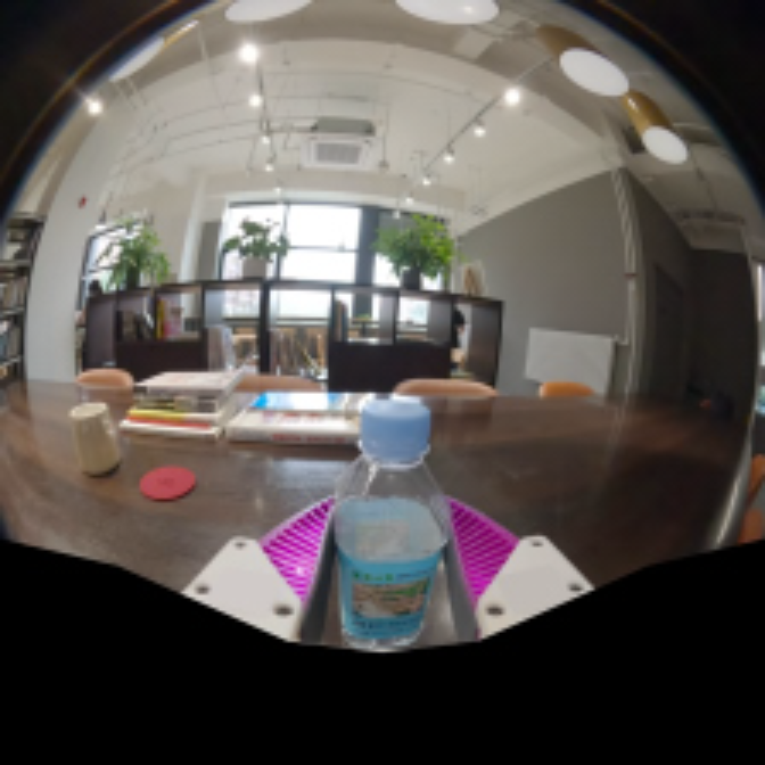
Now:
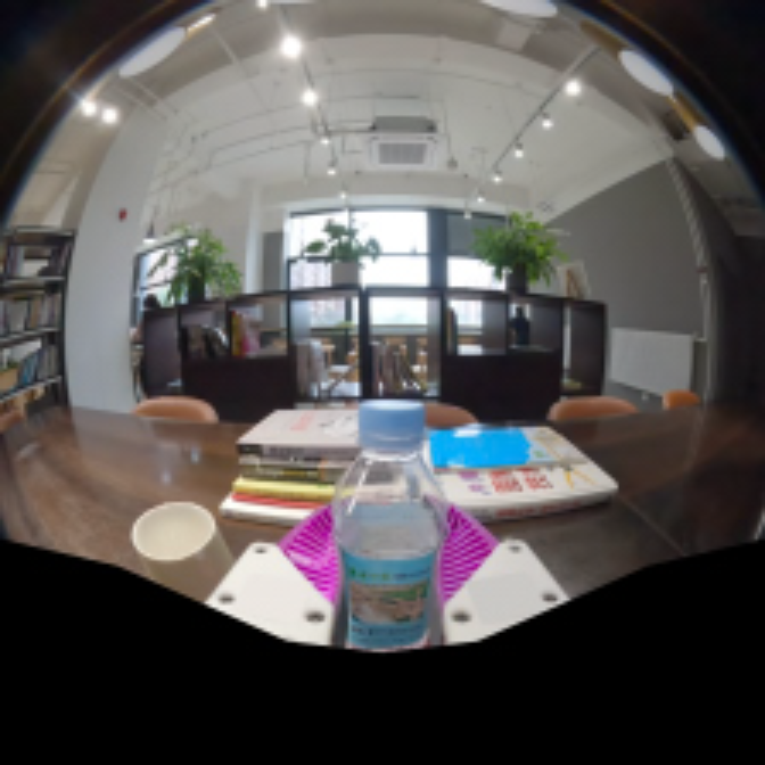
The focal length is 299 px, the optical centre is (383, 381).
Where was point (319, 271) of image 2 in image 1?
hidden
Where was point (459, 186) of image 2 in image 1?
[394, 186]
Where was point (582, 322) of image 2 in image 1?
[481, 318]
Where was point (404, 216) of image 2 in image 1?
[338, 212]
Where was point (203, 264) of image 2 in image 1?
[139, 255]
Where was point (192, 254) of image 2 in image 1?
[132, 244]
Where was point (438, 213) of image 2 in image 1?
[371, 211]
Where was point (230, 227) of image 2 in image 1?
[173, 214]
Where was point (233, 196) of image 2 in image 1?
[180, 184]
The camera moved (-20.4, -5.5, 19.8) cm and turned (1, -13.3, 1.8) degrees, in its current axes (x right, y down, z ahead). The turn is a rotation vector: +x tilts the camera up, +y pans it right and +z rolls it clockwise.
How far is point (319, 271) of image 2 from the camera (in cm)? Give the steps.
In image 1: hidden, so can't triangulate
Estimated depth ≈ 594.2 cm
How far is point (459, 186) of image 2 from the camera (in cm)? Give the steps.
In image 1: (394, 186)
Lens distortion: too large to triangulate
Estimated depth ≈ 503.6 cm
